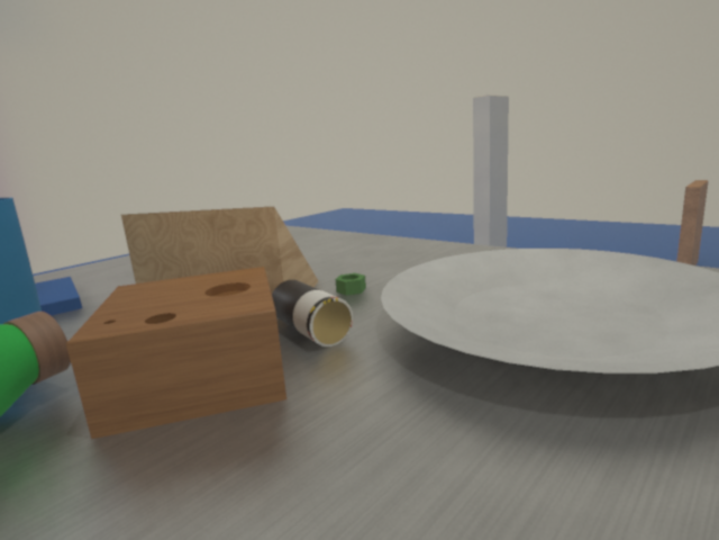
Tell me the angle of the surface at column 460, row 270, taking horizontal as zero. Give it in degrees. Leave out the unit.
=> 20
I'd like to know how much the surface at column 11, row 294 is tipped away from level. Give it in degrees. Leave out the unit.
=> 88
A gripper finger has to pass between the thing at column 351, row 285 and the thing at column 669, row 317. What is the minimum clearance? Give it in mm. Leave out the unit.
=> 34
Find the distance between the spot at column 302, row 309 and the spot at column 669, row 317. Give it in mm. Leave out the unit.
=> 187
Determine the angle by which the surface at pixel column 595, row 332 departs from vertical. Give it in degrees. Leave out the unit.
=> 90
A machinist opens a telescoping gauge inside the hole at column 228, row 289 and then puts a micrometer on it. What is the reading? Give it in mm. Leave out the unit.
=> 21
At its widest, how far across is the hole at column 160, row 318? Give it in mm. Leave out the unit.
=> 12
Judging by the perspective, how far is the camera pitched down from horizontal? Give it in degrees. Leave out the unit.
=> 15
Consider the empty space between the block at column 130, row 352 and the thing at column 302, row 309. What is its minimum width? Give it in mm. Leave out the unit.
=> 5
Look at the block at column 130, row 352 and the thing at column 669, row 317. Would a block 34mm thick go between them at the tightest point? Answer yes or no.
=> yes
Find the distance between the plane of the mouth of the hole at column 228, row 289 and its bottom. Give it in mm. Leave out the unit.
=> 4
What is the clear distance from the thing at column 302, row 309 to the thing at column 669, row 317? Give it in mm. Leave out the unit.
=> 17
